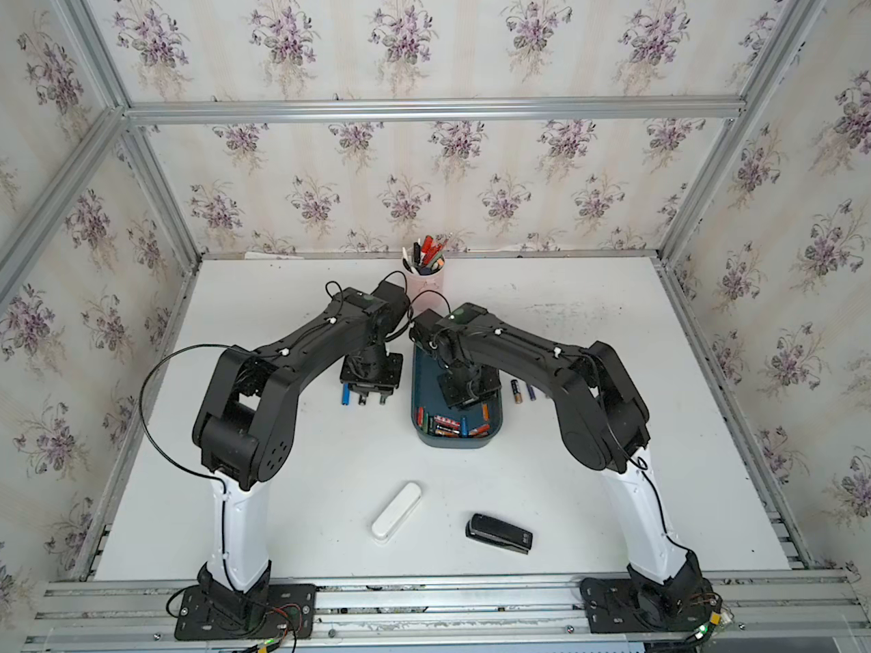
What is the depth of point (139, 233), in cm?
105.4
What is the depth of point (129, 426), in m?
0.99
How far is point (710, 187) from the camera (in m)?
1.09
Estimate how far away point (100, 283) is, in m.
0.93
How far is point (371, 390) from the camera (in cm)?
84.8
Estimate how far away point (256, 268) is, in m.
1.23
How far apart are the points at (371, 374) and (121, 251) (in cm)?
57.6
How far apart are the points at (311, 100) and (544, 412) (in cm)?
75.7
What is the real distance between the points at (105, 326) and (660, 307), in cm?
116.6
